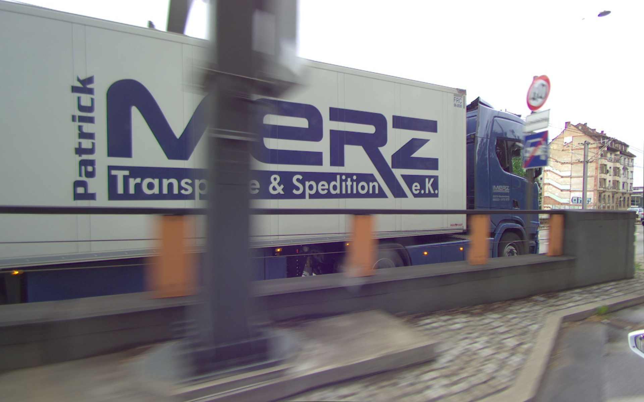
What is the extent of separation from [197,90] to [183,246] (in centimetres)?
131

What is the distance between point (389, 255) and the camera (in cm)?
609

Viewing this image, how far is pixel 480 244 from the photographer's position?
4748 millimetres

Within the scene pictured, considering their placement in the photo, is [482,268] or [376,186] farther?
[376,186]

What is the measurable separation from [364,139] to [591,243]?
433 centimetres

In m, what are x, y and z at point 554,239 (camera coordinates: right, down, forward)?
(3.89, 0.59, 5.59)

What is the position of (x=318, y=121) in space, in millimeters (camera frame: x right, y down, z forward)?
(-102, -1290, 5374)

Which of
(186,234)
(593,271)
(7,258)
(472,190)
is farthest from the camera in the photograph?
(472,190)

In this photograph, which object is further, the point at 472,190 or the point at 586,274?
the point at 472,190

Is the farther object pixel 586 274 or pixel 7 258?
pixel 586 274

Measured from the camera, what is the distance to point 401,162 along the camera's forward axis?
244 inches

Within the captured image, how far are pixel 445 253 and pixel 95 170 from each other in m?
6.09

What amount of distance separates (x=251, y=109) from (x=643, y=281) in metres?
7.57

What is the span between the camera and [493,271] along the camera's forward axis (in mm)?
4636

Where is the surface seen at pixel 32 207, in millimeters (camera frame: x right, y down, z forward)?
(-2160, 33, 2438)

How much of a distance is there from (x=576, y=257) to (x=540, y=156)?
1778mm

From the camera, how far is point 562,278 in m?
5.41

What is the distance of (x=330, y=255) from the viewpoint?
18.1 feet

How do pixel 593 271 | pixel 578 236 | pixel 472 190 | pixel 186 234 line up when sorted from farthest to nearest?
pixel 472 190, pixel 593 271, pixel 578 236, pixel 186 234

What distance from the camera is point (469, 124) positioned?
7.24 meters

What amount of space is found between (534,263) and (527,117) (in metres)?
2.52

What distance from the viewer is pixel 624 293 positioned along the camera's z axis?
5167mm

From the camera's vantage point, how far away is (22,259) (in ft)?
12.2
